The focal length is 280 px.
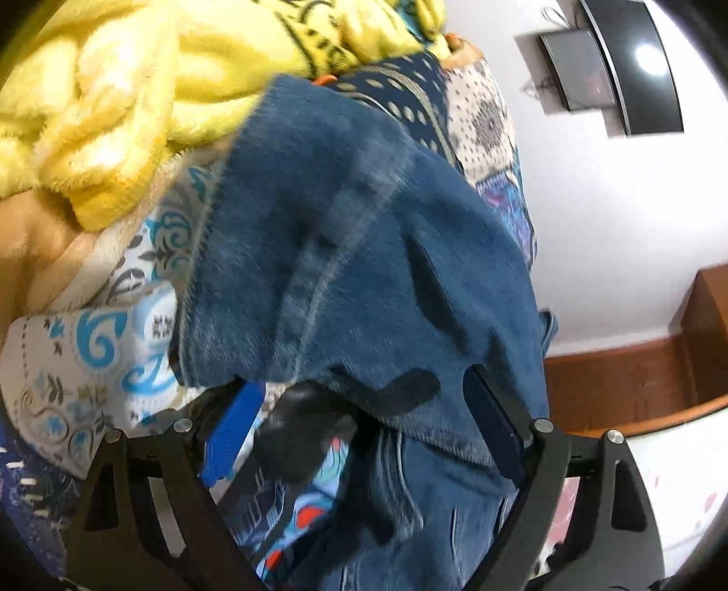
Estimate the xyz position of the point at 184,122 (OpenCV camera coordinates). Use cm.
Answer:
(-6.6, -6.3, 7.1)

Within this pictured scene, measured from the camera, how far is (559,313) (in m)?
1.816

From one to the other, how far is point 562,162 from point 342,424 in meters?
1.602

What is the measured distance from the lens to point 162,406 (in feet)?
0.229

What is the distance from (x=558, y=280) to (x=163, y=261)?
209.3 centimetres

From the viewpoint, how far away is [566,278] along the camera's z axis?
5.193 ft

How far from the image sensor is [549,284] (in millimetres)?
1676

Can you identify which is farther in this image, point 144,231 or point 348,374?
point 348,374

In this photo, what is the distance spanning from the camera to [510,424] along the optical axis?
70 millimetres

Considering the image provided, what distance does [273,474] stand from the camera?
9.3 centimetres

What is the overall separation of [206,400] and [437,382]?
9.2 centimetres

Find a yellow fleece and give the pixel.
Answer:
(123, 91)

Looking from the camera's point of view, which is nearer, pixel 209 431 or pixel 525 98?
pixel 209 431

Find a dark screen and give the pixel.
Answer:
(612, 64)

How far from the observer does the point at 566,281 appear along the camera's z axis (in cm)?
159.1

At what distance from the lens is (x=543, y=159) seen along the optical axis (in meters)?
1.116

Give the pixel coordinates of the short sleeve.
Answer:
(355, 255)

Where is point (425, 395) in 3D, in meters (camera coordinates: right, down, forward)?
(0.026, 0.043, 0.112)

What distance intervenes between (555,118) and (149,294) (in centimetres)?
156.9

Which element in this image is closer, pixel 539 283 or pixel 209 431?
pixel 209 431
